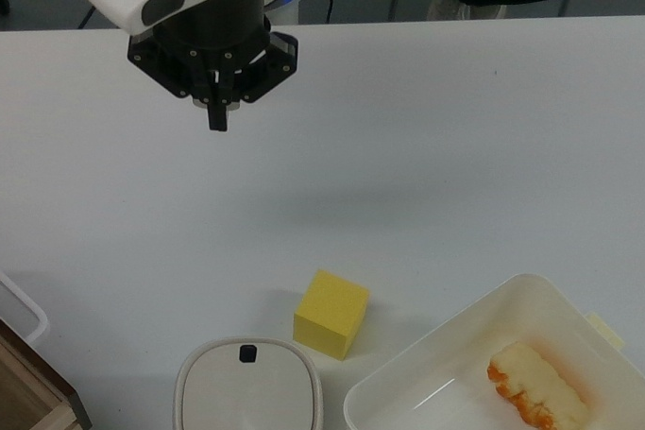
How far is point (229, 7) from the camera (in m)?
0.54
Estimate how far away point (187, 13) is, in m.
0.54
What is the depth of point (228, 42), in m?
0.57
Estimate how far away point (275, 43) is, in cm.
61.3
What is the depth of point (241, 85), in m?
0.65
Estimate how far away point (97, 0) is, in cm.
49.2
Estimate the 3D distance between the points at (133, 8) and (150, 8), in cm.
1.2
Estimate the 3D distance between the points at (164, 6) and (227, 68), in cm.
12.0
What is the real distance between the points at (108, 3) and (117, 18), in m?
0.009
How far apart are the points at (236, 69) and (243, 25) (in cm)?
6.6
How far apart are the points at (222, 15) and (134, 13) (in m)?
0.07
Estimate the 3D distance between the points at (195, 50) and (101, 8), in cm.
11.4
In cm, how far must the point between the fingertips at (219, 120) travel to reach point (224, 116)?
2.4
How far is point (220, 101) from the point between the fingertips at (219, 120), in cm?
4.2
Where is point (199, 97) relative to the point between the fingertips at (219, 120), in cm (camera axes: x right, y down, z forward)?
-1.1, -0.6, -4.6
